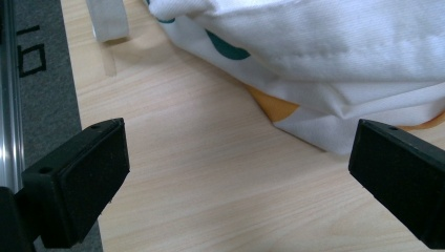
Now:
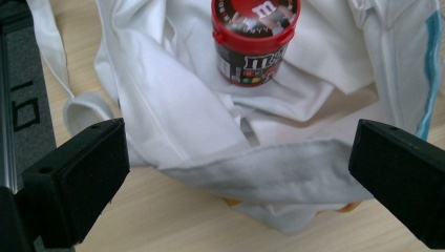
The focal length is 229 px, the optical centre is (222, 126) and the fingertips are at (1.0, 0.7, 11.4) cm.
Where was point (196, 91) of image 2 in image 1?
out of view
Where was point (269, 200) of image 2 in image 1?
[361, 71]
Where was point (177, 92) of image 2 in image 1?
out of view
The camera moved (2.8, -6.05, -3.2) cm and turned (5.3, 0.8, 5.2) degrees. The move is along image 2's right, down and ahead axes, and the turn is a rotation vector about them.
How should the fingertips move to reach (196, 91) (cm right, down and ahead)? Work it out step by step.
Match in image 1: out of view, so can't triangulate
Estimated depth ≈ 16.6 cm
Right of the camera = (x - centre x) * depth / focal length = (196 - 222) * 16.6 / 229 = -1.9 cm
Down from the camera = (y - centre y) * depth / focal length = (91 - 126) * 16.6 / 229 = -2.5 cm
Offset = (right, down, depth) - fingertips = (-1.9, -2.5, 16.6) - (1.0, 0.7, 11.4) = (-2.9, -3.2, 5.2) cm
If I closed now, would that point be between the fingertips? no
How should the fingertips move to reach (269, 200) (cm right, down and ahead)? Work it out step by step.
Match in image 1: (361, 71)
Lens distortion: small
Corrected for the turn = (361, 71) rotated by (-5.3, -0.8, -5.2) degrees = (350, 82)
Parallax in y = 82 - 200 = -118 px
Pixels from centre = 82 - 126 = -44 px
Depth = (focal length * move down - pixels from centre * move ahead) / parallax = (229 * (-6.05) - (-44) * (-3.2)) / (-118) = (-1385.45 - 140.8) / (-118) = -1526.25 / (-118) = 12.9 cm
Right of the camera = (x - centre x) * depth / focal length = (269 - 222) * 12.9 / 229 = 2.6 cm
Down from the camera = (y - centre y) * depth / focal length = (200 - 126) * 12.9 / 229 = 4.2 cm
Offset = (right, down, depth) - fingertips = (2.6, 4.2, 12.9) - (1.0, 0.7, 11.4) = (1.6, 3.5, 1.5) cm
If I closed now, would that point be between the fingertips? no
